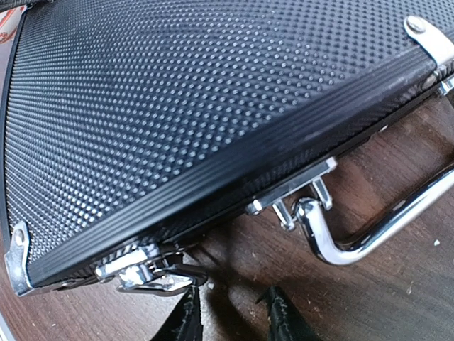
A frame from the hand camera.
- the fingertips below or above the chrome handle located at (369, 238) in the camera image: Below
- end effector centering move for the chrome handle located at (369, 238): Right 54 mm and up 28 mm
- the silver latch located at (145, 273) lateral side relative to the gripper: Left
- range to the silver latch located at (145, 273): 61 mm
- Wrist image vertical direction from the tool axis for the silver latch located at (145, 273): Up
